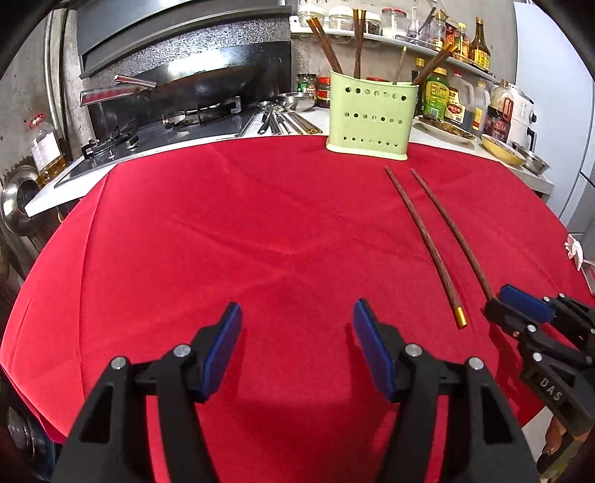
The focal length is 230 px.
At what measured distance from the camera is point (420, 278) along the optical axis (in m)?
0.165

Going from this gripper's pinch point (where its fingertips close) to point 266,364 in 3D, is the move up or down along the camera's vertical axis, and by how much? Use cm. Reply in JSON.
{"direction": "down", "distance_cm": 3.3}

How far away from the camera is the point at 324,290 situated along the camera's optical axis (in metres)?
0.161

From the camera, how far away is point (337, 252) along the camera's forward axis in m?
0.187

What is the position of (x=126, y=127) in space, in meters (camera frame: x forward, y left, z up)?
(0.574, 0.621, 0.450)

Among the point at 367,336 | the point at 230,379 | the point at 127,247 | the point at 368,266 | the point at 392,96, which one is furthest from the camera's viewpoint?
the point at 392,96

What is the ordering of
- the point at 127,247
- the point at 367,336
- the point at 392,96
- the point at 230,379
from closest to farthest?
the point at 367,336 < the point at 230,379 < the point at 127,247 < the point at 392,96

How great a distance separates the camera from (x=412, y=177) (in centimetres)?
28.9

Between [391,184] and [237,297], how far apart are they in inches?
9.13

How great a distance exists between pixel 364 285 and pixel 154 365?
0.143 meters

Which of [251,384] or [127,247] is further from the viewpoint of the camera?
[127,247]

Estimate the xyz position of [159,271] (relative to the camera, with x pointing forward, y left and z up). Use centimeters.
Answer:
(17.3, 11.9, -1.8)

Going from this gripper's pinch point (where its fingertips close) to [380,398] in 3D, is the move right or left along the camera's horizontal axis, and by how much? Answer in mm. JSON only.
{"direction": "right", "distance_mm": 48}

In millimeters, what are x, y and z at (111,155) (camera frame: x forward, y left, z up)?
(446, 524, 270)

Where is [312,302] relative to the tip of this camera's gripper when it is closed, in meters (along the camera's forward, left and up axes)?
(0.023, -0.011, -0.001)

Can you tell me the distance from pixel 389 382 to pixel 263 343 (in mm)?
87

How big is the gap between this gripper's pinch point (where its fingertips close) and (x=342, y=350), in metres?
0.039

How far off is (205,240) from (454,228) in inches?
10.10

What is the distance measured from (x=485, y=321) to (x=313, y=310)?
5.62 inches

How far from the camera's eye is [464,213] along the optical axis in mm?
231

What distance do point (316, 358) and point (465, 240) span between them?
19.8 centimetres

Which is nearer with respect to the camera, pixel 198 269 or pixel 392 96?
pixel 198 269

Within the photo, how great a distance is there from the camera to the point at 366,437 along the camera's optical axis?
0.089 m

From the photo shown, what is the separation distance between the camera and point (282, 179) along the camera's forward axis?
0.276m

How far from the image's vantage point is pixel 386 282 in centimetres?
16.4

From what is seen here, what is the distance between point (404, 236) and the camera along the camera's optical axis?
200 millimetres

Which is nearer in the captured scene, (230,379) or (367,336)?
(367,336)
